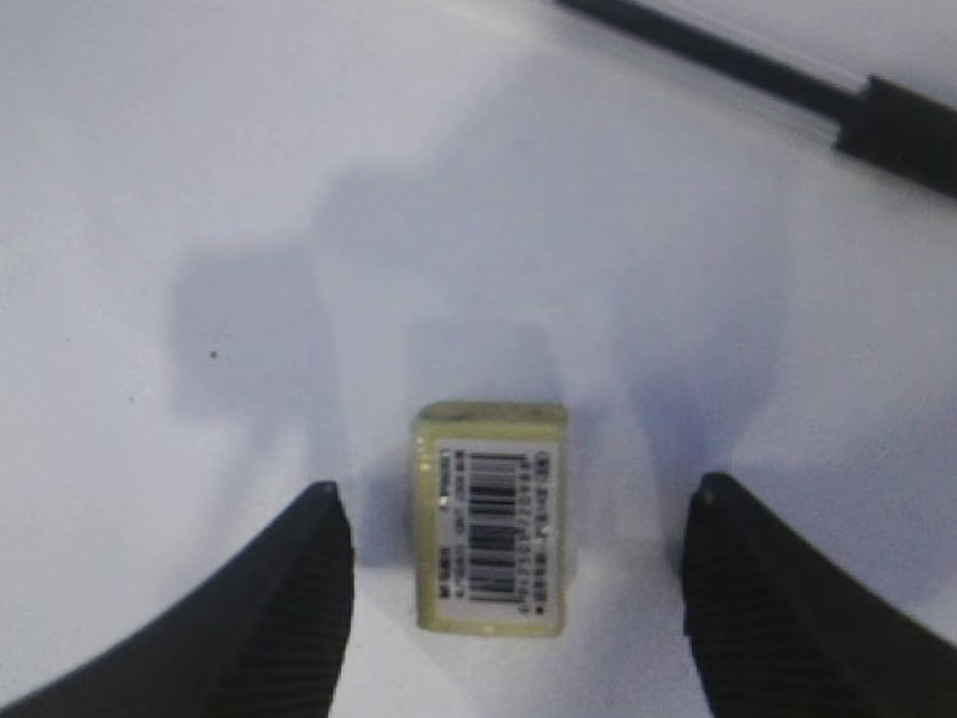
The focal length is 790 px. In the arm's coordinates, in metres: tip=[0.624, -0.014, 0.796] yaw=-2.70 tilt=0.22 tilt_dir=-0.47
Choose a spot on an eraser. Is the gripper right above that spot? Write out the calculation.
Eraser: pixel (490, 536)
Going straight down, the gripper lands at: (512, 503)
Gap right in the image ~ -0.002 m
Gap up in the image ~ 0.000 m
Image right, in the arm's axes = (cos(yaw), sin(yaw)) = (cos(-2.70), sin(-2.70)) = (-0.904, -0.427)
Image up, in the arm's axes = (-sin(yaw), cos(yaw)) = (0.427, -0.904)
Move = gap right * image right + gap up * image up = -0.002 * (-0.904, -0.427) + 0.000 * (0.427, -0.904) = (0.002, 0.001) m
Goal = tip + move = (0.624, -0.014) + (0.002, 0.001) = (0.626, -0.013) m
Distance to move = sqrt(0.002**2 + 0.001**2) = 0.002 m
Lined up (within 0.02 m)? 0.002 < 0.02, so yes
